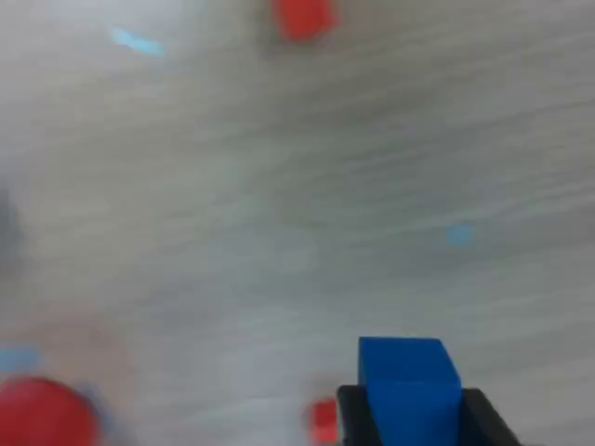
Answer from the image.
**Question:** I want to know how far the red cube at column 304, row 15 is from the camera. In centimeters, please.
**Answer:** 27.5 centimetres

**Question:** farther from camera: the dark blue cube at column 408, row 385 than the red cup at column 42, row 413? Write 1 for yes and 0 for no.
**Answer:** 0

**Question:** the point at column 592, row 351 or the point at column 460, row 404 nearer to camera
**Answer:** the point at column 460, row 404

